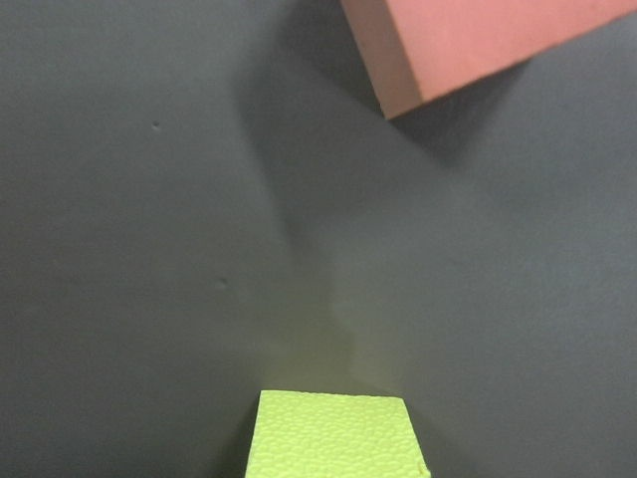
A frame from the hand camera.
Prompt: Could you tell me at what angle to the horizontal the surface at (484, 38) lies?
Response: approximately 4°

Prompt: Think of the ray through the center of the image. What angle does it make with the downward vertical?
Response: approximately 12°

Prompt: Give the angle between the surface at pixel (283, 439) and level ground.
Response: approximately 89°

